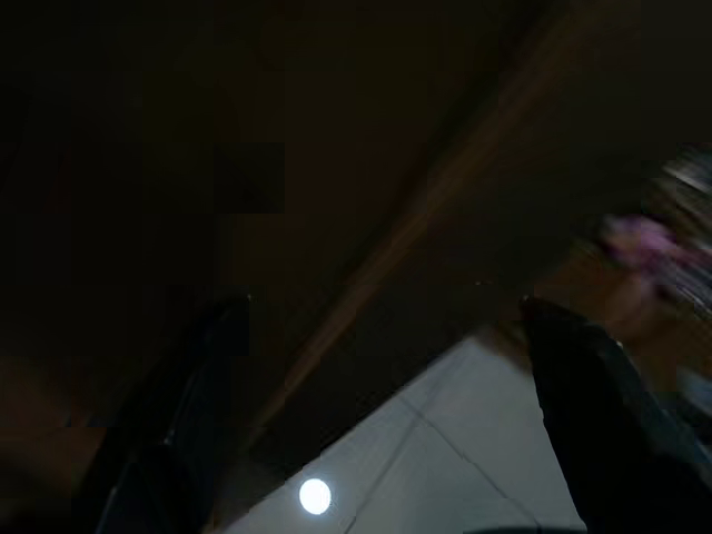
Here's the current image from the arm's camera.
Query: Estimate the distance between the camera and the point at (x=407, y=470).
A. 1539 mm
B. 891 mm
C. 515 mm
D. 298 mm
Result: B
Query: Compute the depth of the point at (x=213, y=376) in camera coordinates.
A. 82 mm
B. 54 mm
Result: A
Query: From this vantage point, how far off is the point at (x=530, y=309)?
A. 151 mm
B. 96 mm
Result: B
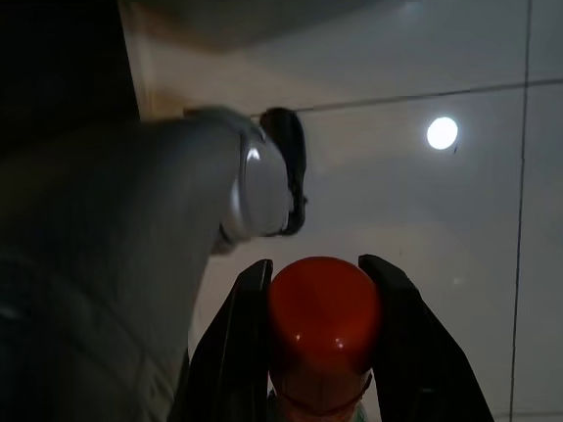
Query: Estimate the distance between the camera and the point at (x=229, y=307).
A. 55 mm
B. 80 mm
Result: B
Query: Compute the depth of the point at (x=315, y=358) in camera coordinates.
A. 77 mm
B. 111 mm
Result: A
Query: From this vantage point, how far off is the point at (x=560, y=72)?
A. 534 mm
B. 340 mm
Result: A
